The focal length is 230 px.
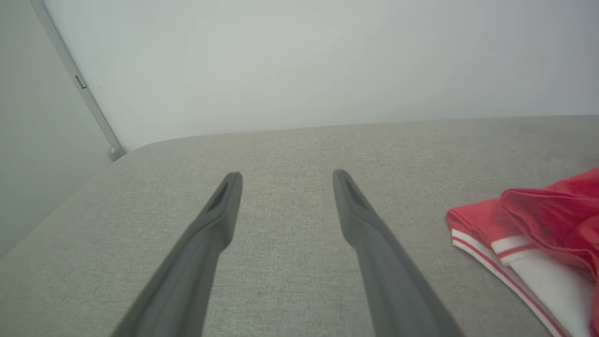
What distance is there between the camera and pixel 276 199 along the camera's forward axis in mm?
267

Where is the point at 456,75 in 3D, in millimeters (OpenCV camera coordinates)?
(389, -214, 555)

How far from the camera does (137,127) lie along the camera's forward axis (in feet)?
2.330

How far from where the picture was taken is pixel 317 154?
13.61 inches

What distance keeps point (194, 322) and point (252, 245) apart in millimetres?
162

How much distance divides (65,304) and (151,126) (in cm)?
62.2

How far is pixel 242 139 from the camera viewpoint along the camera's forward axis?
0.430 metres

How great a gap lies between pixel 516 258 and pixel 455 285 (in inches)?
1.95

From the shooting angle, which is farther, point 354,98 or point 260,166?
point 354,98

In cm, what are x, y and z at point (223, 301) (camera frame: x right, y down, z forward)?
(-6.0, 11.2, 17.9)

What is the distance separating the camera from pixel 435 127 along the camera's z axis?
1.301 ft

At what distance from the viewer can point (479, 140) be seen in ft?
1.102

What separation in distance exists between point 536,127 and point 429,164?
9.55 inches

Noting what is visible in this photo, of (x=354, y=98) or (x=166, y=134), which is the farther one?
(x=166, y=134)

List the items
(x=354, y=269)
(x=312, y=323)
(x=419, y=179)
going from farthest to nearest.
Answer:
(x=419, y=179)
(x=354, y=269)
(x=312, y=323)

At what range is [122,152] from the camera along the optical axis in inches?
30.12

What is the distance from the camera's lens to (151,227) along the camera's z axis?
250mm

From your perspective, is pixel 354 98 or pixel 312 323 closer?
pixel 312 323

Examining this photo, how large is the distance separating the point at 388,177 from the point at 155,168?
0.353 meters

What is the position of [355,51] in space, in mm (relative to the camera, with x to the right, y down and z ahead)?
(134, -264, 546)

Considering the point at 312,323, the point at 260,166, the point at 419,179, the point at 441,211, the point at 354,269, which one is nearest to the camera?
the point at 312,323

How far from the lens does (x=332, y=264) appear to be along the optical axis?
196 millimetres

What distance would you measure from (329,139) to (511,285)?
0.284m
